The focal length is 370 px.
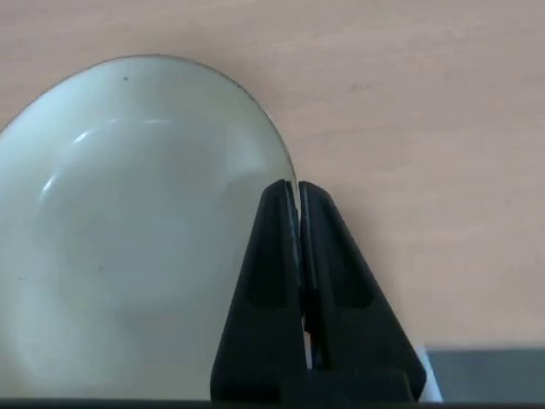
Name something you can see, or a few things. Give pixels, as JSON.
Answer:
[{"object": "small dish", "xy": [110, 216]}]

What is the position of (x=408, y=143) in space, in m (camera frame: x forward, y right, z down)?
(0.184, 0.067, -0.030)

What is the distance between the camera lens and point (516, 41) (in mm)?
183

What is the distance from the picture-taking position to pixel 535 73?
17.9 cm

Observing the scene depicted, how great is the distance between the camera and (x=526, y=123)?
6.96 inches

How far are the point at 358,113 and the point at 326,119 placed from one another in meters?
0.016

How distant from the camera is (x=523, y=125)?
177 millimetres

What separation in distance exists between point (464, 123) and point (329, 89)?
68 millimetres

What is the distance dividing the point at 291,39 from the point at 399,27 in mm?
57

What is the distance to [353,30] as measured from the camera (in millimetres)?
200

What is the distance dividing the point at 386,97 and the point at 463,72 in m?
0.039

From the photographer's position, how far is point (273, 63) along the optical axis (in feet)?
0.670

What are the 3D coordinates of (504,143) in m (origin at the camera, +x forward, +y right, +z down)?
(0.178, 0.111, -0.029)

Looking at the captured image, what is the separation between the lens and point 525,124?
0.177 metres

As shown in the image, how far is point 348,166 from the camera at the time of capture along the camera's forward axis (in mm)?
187
